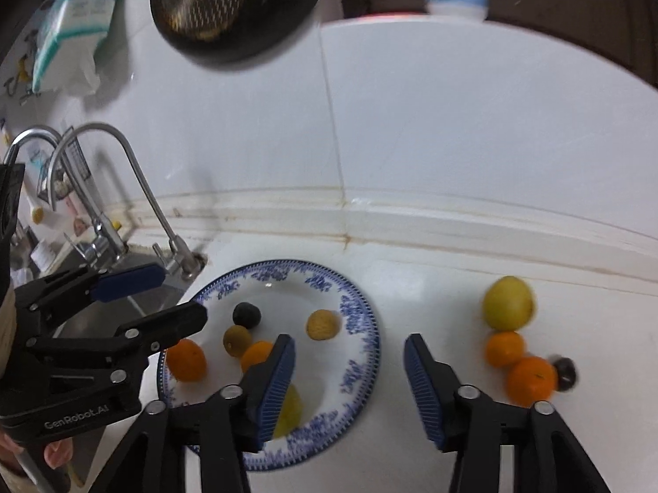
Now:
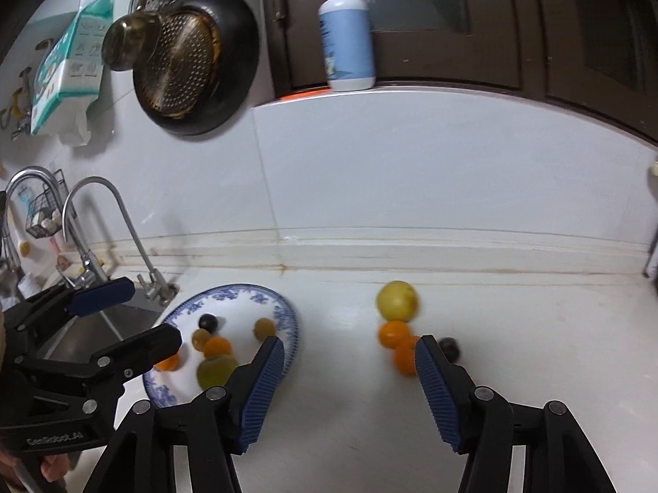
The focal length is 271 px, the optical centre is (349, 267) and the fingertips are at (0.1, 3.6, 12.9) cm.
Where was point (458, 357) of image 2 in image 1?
[575, 382]
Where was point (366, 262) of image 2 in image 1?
[455, 241]
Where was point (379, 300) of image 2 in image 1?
[487, 301]
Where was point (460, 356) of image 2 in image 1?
[577, 381]
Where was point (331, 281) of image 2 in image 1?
[411, 262]
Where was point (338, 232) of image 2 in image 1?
[424, 199]
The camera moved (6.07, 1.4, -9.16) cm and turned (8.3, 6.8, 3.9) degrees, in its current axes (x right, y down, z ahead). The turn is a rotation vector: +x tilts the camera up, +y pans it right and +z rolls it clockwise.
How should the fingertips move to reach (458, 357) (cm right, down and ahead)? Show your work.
In image 1: (575, 382)
Lens distortion: too large to triangulate
Estimated depth ~ 24.4 cm
Right of the camera ~ 10.9 cm
Down from the camera ~ 9.0 cm
Offset = (right, down, depth) - fingertips = (10.9, 9.0, 24.4) - (0.1, 3.6, 12.9) = (10.8, 5.4, 11.5) cm
Between the fingers? no
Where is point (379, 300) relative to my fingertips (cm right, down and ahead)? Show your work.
In image 1: (487, 301)
Lens distortion: too large to triangulate
Estimated depth ~ 30.0 cm
Right of the camera = (x - centre x) * depth / focal length = (379 - 349) * 30.0 / 271 = 3.3 cm
Down from the camera = (y - centre y) * depth / focal length = (300 - 267) * 30.0 / 271 = 3.7 cm
Offset = (right, down, depth) - fingertips = (3.3, 3.7, 30.0) - (0.1, 3.6, 12.9) = (3.2, 0.1, 17.1) cm
Between the fingers? no
